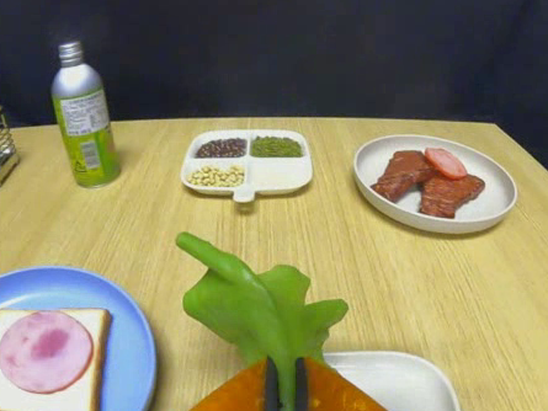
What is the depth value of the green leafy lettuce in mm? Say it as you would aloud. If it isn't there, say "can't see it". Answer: One hundred sixty-seven millimetres
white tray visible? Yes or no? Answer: Yes
